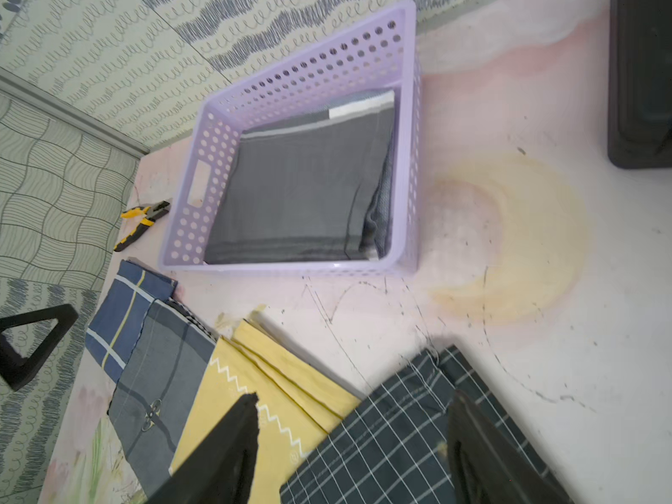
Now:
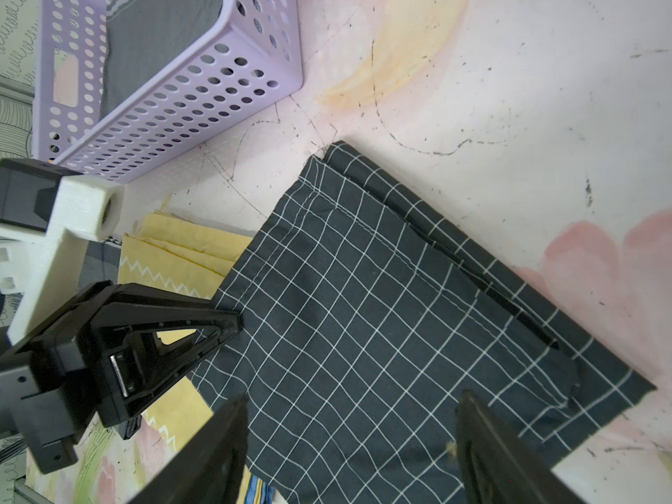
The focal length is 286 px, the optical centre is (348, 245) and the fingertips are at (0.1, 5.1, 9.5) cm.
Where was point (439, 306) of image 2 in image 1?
out of view
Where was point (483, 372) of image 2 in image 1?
out of view
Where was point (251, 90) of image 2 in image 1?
[374, 273]
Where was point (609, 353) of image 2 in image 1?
out of view
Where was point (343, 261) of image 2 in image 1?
[440, 460]
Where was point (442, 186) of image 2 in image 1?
[542, 427]
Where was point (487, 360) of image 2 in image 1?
out of view
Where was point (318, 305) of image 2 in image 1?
[406, 490]
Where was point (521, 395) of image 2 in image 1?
out of view
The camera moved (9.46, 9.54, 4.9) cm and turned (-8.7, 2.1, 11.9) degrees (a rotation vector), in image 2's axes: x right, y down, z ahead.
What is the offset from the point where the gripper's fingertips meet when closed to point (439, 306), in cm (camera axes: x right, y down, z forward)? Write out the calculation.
In image 1: out of view, so can't triangulate
Depth by eye ≈ 16.9 cm
Right of the camera ≈ 5.4 cm
Down from the camera ≈ 3.3 cm
Offset = (right, down, depth) − fingertips = (5.4, 3.3, 16.9) − (0.1, 5.1, 9.5) = (5.3, -1.8, 7.4) cm
Between the fingers? no
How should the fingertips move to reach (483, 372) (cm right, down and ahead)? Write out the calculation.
In image 1: out of view, so can't triangulate
Depth by eye ≈ 15.7 cm
Right of the camera ≈ 7.4 cm
Down from the camera ≈ 6.5 cm
Offset = (right, down, depth) − fingertips = (7.4, 6.5, 15.7) − (0.1, 5.1, 9.5) = (7.3, 1.4, 6.2) cm
Between the fingers? no
